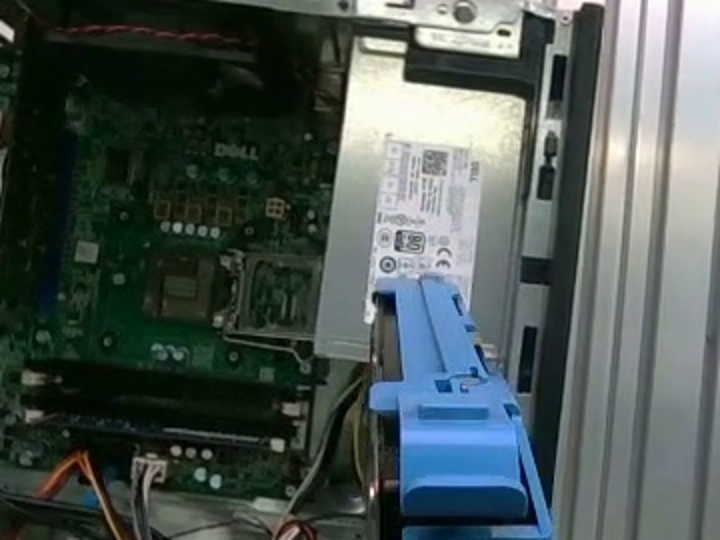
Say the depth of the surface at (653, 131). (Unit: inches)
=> About 19.4 in.
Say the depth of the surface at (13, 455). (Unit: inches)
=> About 18.4 in.
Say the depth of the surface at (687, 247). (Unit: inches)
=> About 19.2 in.
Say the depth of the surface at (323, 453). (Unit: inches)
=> About 18.1 in.
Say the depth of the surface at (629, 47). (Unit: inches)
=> About 19.6 in.
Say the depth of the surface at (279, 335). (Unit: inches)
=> About 18.0 in.
